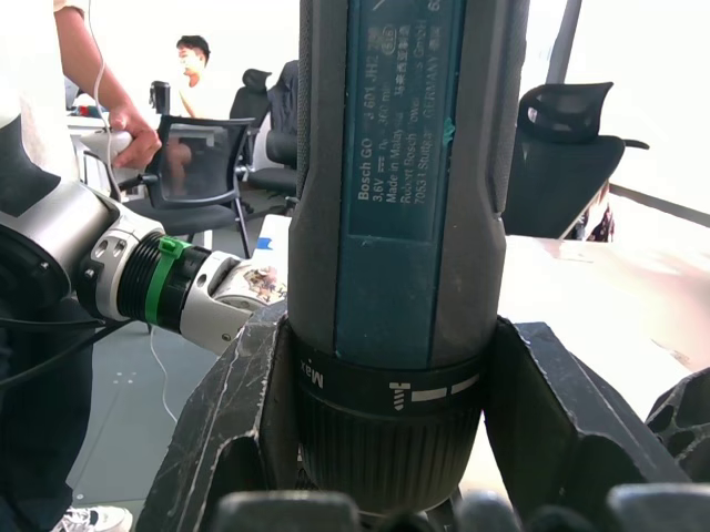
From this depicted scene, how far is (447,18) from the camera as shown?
0.060 meters

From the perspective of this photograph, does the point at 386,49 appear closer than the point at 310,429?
Yes

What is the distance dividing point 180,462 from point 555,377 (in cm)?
5.4

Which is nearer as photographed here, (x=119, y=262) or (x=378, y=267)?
(x=378, y=267)

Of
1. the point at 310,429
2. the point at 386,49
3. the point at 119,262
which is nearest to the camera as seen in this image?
the point at 386,49

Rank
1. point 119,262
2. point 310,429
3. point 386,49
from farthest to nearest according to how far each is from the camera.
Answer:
point 119,262 → point 310,429 → point 386,49

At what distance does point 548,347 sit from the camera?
7.1 cm

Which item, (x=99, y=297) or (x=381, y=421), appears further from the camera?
(x=99, y=297)

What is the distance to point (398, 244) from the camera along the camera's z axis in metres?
0.066

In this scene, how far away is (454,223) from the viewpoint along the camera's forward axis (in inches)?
2.58

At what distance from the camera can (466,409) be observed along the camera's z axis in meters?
0.079

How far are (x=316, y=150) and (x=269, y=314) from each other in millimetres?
34

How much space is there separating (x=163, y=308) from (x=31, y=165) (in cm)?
10.8

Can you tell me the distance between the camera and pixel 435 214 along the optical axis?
6.5cm

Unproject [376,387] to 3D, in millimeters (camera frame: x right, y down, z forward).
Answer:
(3, 21, 72)

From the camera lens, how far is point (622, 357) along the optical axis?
0.393 metres

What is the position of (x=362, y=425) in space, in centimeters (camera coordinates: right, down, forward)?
(0.1, 2.8, 7.5)

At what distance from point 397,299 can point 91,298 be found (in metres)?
0.246

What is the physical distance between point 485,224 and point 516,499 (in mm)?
47

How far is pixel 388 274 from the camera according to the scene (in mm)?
67

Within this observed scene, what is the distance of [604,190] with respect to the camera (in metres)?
1.183

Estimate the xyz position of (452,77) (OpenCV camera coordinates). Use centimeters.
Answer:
(1.3, -2.6, 6.1)
